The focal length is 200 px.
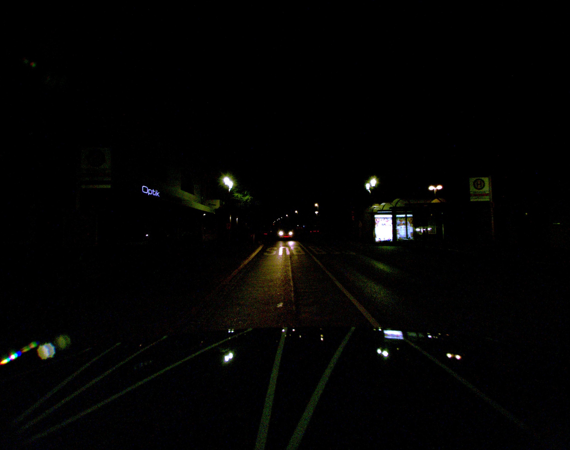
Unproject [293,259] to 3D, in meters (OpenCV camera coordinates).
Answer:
(0.38, 1.58, 9.82)

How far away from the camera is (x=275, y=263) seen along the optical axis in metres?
9.01

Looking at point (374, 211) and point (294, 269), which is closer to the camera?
point (294, 269)

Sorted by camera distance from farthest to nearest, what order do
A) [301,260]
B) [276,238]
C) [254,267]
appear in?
1. [276,238]
2. [301,260]
3. [254,267]

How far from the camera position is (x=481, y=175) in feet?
79.8

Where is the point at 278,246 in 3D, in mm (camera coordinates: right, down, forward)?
(-614, 1553, 15860)

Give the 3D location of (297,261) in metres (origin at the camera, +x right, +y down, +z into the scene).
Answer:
(0.51, 1.57, 9.17)

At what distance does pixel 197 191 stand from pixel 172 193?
4.10 m

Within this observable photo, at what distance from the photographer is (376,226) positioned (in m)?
13.8

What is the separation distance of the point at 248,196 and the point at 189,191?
4.97 meters

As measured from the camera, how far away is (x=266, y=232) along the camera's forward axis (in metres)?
30.8

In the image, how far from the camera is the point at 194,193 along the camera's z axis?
669 inches

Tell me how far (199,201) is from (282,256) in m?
11.1

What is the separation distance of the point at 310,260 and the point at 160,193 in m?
8.50

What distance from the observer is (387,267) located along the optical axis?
26.6 feet

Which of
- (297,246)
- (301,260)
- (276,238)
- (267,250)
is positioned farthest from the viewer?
(276,238)

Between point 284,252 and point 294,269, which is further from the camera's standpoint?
point 284,252

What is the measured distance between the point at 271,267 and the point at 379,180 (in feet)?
139

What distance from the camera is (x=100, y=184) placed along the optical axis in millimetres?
4737

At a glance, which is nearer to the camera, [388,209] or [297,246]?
[388,209]

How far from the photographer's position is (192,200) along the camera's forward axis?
16675mm

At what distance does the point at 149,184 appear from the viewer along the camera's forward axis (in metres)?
11.4

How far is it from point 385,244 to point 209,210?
1411 centimetres
